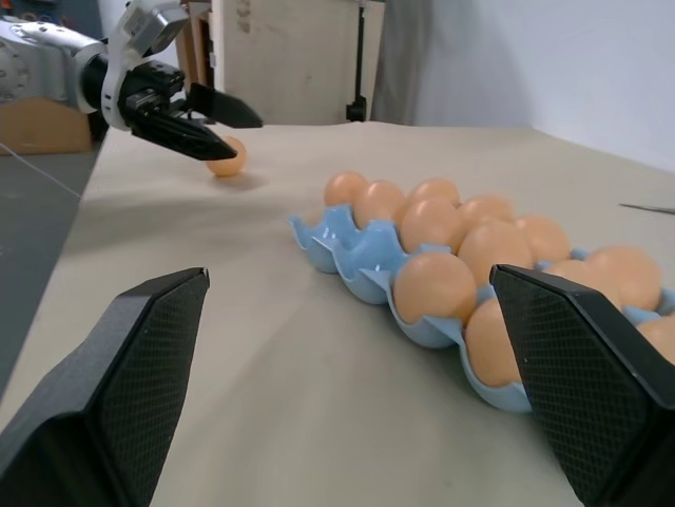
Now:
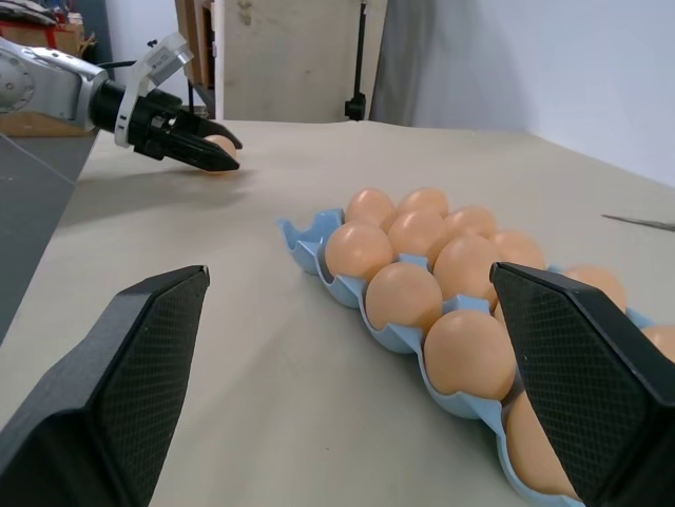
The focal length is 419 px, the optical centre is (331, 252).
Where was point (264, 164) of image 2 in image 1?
[269, 165]
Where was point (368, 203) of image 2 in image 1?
[378, 195]
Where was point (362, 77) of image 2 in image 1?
[362, 81]
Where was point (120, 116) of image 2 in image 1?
moved
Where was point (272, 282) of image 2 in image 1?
[286, 280]
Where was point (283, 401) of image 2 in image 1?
[307, 402]
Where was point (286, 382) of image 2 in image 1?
[308, 382]
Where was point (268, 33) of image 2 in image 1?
[266, 40]
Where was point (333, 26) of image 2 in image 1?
[331, 31]
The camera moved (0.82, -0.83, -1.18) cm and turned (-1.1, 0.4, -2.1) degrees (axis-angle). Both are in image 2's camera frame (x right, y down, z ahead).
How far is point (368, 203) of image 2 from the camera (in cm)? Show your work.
Match in image 1: (378, 195)
Lens distortion: small
Without the rotation = (378, 195) rotated by (1.1, -0.4, 2.1) degrees = (377, 189)
Disparity in y = 189 - 203 = -14 px
Pixels from centre = 189 - 252 = -63 px
Depth = (focal length · move down - pixels from centre · move ahead) / disparity = (419 · (-0.83) - (-63) · (-1.18)) / (-14) = (-347.77 - 74.34) / (-14) = -422.11 / (-14) = 30.2 cm
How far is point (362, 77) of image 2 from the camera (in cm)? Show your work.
Match in image 1: (362, 81)
Lens distortion: small
Without the rotation = (362, 81) rotated by (1.1, -0.4, 2.1) degrees = (366, 73)
Disparity in x = 366 - 362 = 4 px, too small to triangulate
Estimated depth ≈ 114.1 cm
